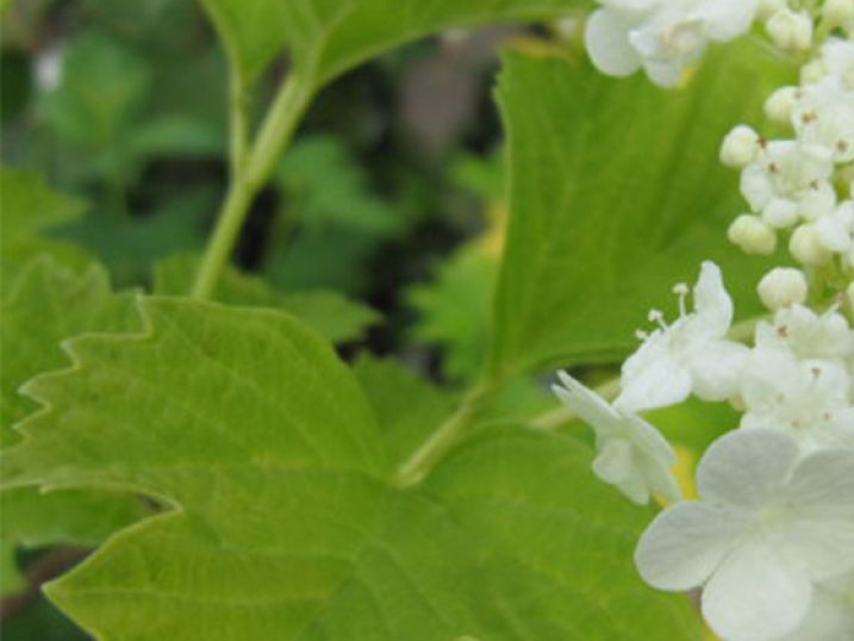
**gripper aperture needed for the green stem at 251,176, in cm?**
0.3cm.

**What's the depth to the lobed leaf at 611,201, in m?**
0.235m.

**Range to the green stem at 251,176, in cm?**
24.7cm.

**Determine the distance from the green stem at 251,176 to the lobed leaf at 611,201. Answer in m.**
0.038m.

